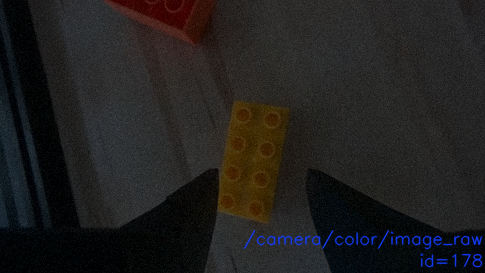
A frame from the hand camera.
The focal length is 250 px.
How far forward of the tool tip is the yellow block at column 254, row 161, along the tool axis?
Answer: 1.0 inches
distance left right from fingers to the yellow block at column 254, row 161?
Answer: 0.2 inches left
